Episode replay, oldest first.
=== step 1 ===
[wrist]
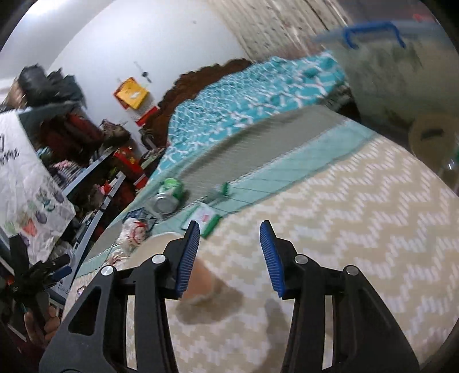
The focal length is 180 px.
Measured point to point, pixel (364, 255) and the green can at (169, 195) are 37 cm apart.
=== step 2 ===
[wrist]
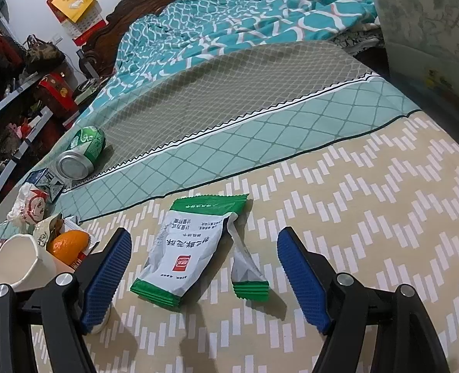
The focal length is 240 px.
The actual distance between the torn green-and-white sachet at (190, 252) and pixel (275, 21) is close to 67 cm.
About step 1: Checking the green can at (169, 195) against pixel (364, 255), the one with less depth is pixel (364, 255).
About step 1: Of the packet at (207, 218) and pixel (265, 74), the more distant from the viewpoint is pixel (265, 74).
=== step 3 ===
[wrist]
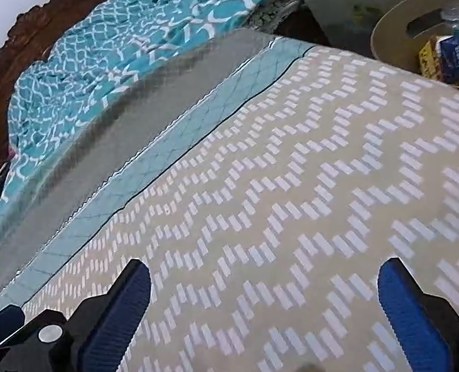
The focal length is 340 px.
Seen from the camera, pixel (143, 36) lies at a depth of 107 cm.
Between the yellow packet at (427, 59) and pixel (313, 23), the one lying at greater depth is pixel (313, 23).
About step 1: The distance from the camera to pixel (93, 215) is 120 cm.
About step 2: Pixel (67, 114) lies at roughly 171 cm from the camera.
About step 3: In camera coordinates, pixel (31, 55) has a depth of 197 cm.
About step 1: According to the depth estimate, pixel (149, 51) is 175 cm from the camera.
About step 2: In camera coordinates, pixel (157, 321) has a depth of 14 cm.
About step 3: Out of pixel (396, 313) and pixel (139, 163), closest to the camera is pixel (396, 313).
